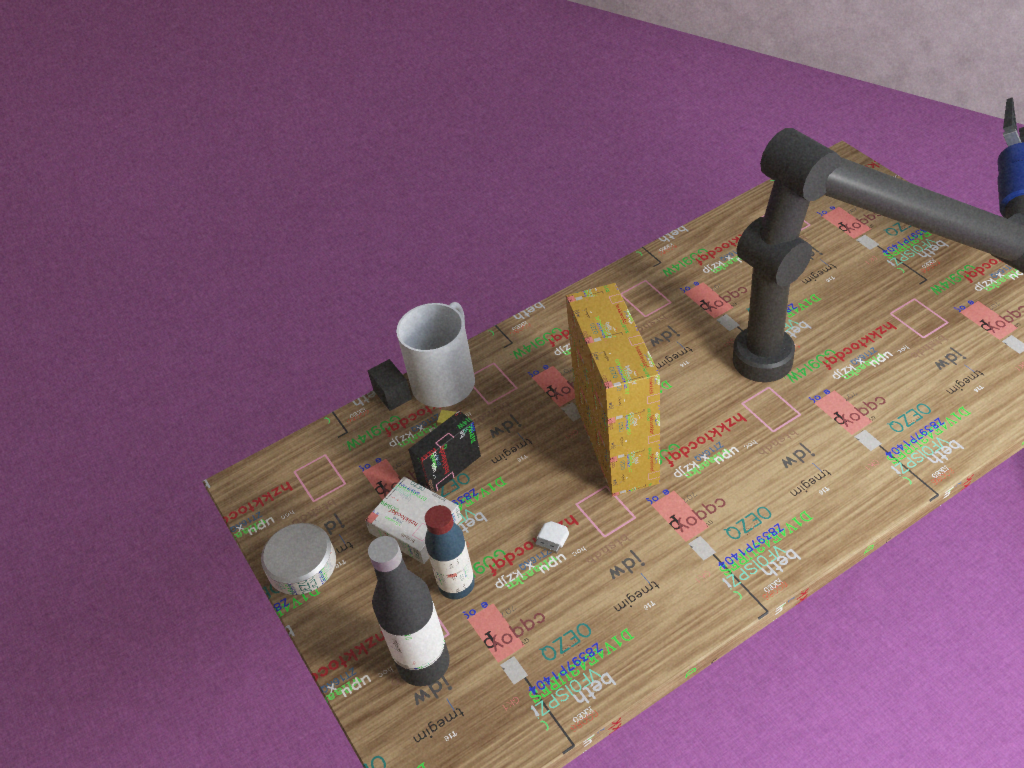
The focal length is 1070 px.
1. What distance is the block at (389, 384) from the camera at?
1431 mm.
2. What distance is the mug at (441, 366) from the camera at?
1390 mm.
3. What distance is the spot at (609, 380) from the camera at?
1177 mm.
